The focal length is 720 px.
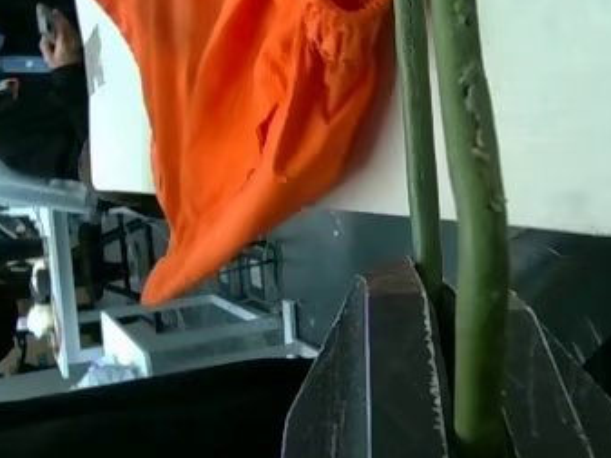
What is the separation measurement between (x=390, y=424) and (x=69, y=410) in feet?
2.892

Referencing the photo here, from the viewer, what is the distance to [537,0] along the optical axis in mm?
175

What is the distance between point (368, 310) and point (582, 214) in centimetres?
11.5

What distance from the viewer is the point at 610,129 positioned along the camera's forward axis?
0.523 ft

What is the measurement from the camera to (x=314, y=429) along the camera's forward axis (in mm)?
64

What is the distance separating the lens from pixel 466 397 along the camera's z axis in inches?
2.39

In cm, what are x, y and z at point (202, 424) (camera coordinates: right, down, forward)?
(-12.4, 24.0, 89.0)

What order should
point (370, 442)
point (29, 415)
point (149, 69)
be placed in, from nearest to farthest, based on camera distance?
1. point (370, 442)
2. point (149, 69)
3. point (29, 415)

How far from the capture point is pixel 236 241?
0.352m

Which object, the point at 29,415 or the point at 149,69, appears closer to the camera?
the point at 149,69

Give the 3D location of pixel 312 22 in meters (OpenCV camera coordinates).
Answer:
(0.003, -0.068, 0.238)

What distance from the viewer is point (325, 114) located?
0.256 meters

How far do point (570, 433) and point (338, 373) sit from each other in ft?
0.072

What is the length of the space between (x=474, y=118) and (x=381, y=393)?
2.5 cm

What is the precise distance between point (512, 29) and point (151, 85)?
0.307 meters

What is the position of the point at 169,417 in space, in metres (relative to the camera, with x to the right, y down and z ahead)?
(-0.163, 0.229, 0.886)

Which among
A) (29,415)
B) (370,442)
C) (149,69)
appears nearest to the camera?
(370,442)

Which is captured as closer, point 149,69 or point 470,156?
point 470,156

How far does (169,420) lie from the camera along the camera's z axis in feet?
2.892

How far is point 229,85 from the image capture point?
331 mm

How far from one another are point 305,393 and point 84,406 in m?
0.875

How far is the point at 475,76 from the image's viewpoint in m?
0.059
